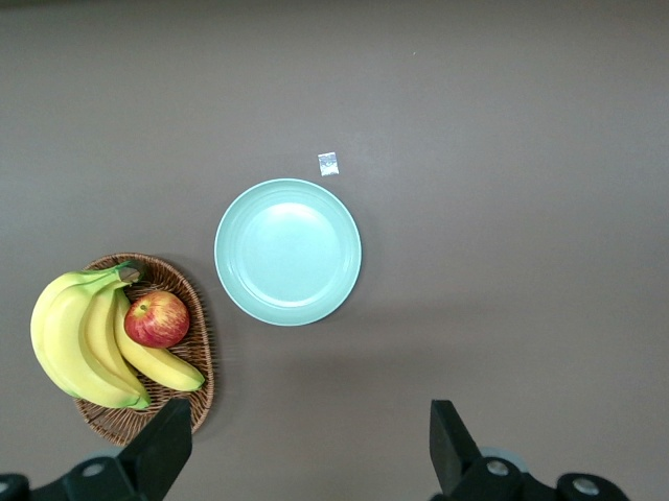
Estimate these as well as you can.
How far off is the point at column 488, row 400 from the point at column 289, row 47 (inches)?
22.0 in

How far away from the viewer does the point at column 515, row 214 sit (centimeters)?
54.4 cm

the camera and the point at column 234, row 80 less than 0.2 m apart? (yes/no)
No

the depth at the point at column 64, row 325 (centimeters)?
47.2 cm

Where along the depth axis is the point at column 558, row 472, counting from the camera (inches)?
22.2 in

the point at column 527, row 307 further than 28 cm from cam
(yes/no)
Yes

